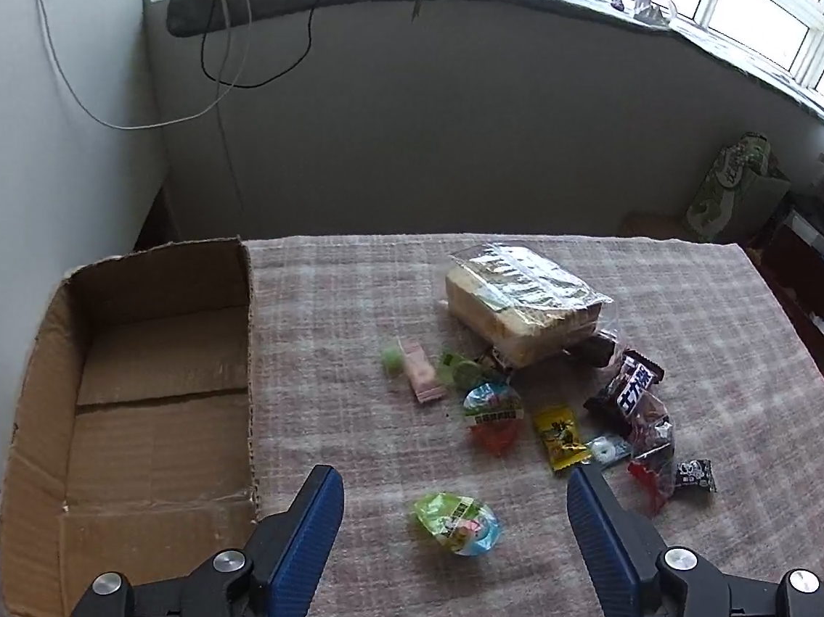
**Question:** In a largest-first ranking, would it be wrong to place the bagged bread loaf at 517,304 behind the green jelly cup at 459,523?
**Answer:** Yes.

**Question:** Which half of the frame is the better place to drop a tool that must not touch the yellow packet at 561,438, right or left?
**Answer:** Left.

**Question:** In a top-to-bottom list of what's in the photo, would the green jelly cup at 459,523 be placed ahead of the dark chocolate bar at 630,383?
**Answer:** No.

